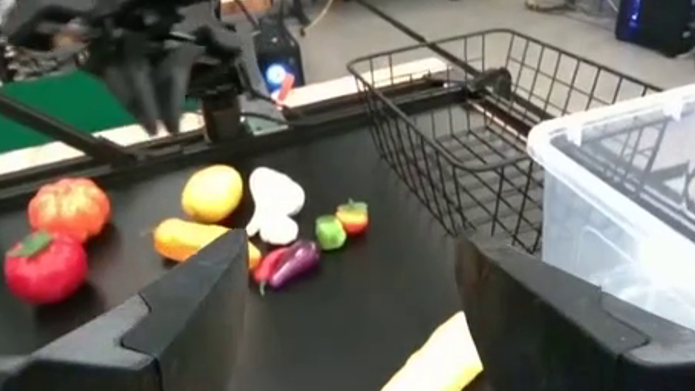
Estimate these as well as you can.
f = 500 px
What is the distance between the camera and point column 406, row 6? Around 4076 mm.
what depth is point column 253, row 131 at Around 687 mm.
How far away from the viewer does point column 262, row 59 sit? Around 2146 mm.
